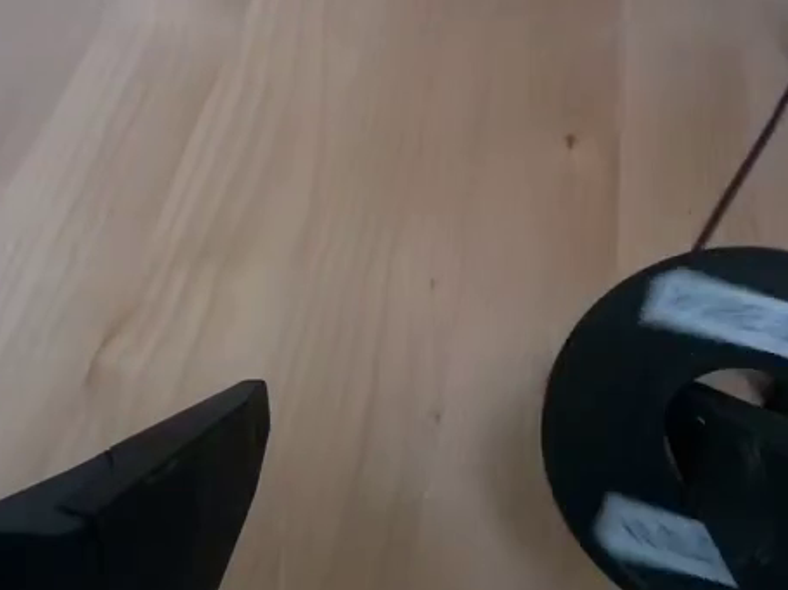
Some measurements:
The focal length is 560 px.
Input: Does a push to the right in the image carry the disc at pixel (762, 310) away from or toward the round black spool at pixel (627, 364)?
Output: Away from
Input: To guide a person at the camera from the round black spool at pixel (627, 364) to the disc at pixel (762, 310), do I say go left or right?
Output: Right
